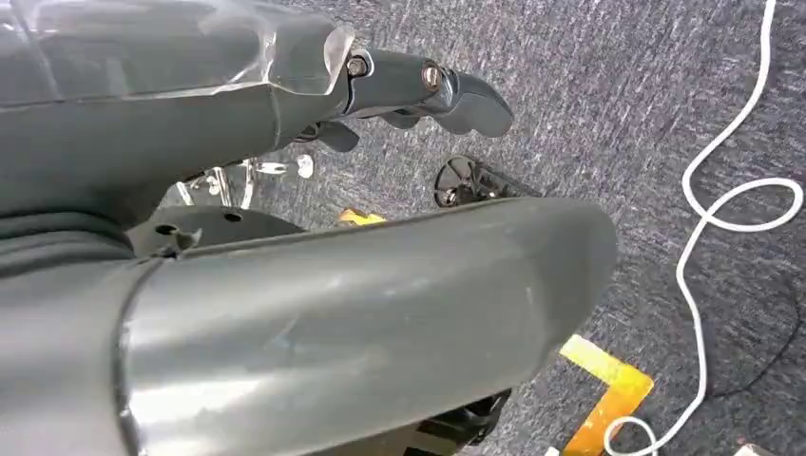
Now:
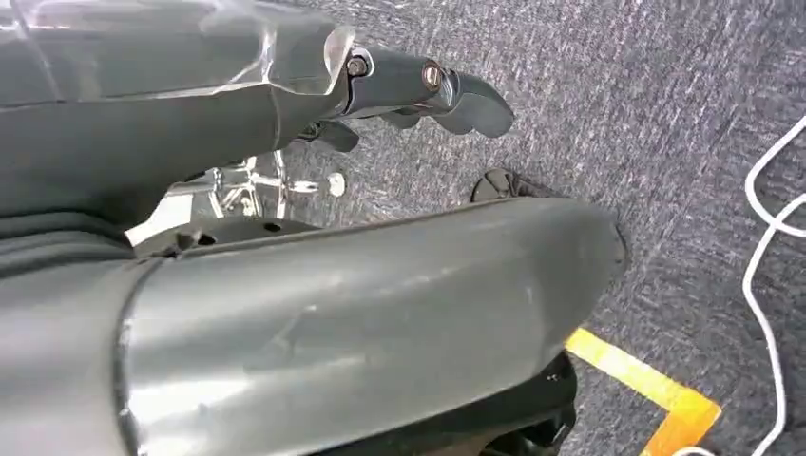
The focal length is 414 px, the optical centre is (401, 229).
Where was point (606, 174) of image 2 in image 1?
[562, 165]
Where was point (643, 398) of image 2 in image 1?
[588, 373]
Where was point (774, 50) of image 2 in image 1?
[713, 56]
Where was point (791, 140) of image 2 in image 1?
[723, 140]
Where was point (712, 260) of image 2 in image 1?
[652, 248]
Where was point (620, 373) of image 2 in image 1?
[567, 352]
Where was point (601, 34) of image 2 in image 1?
[561, 30]
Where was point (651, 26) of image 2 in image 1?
[607, 25]
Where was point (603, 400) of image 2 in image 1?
[552, 376]
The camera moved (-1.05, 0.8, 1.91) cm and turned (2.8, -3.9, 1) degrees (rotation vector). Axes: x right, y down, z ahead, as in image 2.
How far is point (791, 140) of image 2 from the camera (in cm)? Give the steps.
Same point in image 1: (723, 140)
Lens distortion: small
Corrected for the turn = (723, 140) rotated by (-2.8, 3.9, -1) degrees = (766, 150)
Shift in x = 766 − 791 = -25 px
Pixels from centre = 766 − 401 = 365 px
Depth = (focal length × move right − pixels from centre × move ahead) / shift = (414 × (-1.05) − 365 × 1.91) / (-25) = (-434.7 − 697.15) / (-25) = -1131.85 / (-25) = 45.3 cm
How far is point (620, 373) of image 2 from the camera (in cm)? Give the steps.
Same point in image 1: (567, 352)
Lens distortion: small
Corrected for the turn = (567, 352) rotated by (-2.8, 3.9, -1) degrees = (606, 375)
Shift in x = 606 − 620 = -14 px
Pixels from centre = 606 − 401 = 205 px
Depth = (focal length × move right − pixels from centre × move ahead) / shift = (414 × (-1.05) − 205 × 1.91) / (-14) = (-434.7 − 391.55) / (-14) = -826.25 / (-14) = 59.0 cm
